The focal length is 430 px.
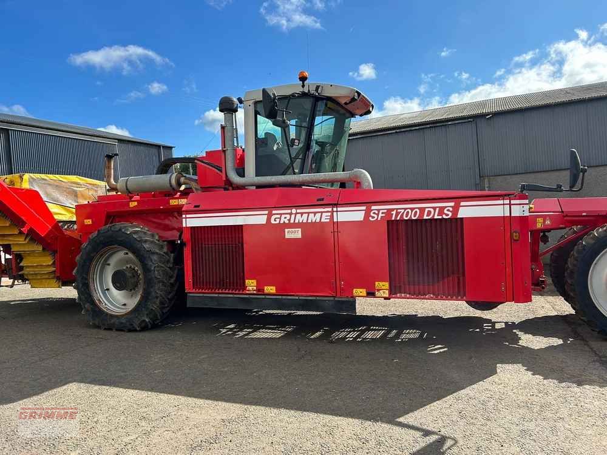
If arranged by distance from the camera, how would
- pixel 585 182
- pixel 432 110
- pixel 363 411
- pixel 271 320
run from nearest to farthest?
pixel 363 411 → pixel 271 320 → pixel 585 182 → pixel 432 110

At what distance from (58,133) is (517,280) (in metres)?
19.4

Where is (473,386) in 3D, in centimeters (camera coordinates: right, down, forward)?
(133, 124, 338)

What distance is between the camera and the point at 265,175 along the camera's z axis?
5.38 metres

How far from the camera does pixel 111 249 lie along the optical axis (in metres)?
5.56

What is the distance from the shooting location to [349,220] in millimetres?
4449

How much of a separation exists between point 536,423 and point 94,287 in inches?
198

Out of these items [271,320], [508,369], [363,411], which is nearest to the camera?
[363,411]

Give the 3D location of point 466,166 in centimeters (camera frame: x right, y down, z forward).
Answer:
(545, -204, 1454)

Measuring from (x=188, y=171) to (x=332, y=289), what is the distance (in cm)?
305

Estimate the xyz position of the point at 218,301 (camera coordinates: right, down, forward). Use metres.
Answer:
(-0.98, 0.86, 5.04)

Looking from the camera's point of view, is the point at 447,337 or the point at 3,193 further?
the point at 3,193

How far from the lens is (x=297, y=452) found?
8.24 ft

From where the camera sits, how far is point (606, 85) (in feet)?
49.1

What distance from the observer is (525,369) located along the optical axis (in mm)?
3727

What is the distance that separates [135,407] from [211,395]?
1.79 ft

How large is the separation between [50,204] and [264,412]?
750cm

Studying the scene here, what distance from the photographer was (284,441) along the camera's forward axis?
2635 millimetres

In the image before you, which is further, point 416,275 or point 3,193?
point 3,193

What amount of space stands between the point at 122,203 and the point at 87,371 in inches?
97.4

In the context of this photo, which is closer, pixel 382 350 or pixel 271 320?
pixel 382 350

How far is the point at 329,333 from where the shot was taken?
200 inches

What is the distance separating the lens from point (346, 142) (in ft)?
20.1
